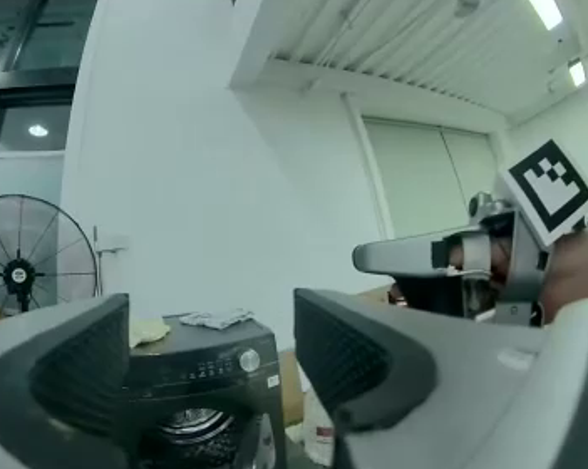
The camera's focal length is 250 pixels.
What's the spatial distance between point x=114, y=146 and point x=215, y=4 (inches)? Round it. 71
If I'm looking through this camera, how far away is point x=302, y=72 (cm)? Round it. 191
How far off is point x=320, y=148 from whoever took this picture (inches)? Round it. 79
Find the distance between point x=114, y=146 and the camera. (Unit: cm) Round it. 123
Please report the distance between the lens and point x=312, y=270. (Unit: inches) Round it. 72
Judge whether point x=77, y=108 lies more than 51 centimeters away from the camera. yes
